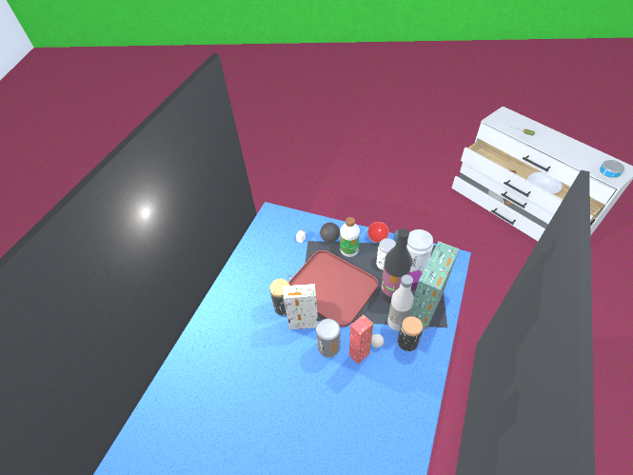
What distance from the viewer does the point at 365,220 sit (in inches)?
93.09

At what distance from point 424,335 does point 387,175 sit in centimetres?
154.5

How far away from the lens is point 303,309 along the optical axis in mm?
1162

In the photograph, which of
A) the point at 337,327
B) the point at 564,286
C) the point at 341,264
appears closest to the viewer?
the point at 564,286

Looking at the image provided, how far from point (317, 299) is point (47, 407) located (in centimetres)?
76.0

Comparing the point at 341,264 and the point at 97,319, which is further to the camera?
the point at 341,264

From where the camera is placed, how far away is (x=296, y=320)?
3.957ft

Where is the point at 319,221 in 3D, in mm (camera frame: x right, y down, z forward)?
(11, -60, 1538)

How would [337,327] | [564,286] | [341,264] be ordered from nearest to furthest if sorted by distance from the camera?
[564,286]
[337,327]
[341,264]

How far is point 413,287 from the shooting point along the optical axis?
1.312m

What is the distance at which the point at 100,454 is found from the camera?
3.653 ft

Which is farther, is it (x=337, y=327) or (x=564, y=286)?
(x=337, y=327)

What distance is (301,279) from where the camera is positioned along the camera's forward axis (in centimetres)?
136.5

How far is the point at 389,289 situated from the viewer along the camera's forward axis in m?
1.237

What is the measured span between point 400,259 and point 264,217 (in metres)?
0.624

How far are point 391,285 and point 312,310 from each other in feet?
0.816

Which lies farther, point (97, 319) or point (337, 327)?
point (337, 327)

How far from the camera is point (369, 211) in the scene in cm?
240.7

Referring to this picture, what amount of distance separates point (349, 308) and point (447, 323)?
30.0 cm

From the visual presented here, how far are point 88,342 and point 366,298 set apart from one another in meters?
0.790

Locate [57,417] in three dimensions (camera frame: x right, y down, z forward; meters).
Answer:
(-0.607, 0.422, 0.935)

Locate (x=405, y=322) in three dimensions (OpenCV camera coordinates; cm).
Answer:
(24.6, 23.5, 112.9)

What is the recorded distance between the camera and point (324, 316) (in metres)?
1.263
